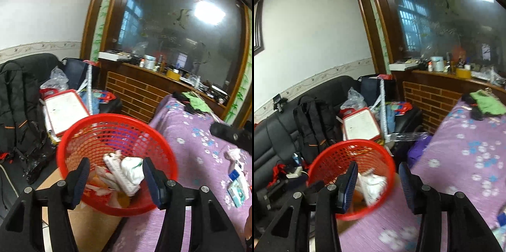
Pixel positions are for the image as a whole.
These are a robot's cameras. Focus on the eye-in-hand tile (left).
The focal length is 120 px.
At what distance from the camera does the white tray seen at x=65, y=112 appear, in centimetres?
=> ~60.2 centimetres
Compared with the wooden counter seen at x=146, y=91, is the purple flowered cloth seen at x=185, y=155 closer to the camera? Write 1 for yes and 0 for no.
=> 1
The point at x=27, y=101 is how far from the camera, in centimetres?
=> ~43.0 centimetres
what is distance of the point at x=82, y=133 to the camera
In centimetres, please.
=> ~21.9 centimetres
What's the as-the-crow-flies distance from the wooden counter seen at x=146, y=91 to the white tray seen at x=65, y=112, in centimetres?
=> ~62.9 centimetres
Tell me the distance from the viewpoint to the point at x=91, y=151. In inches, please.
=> ~9.9 inches
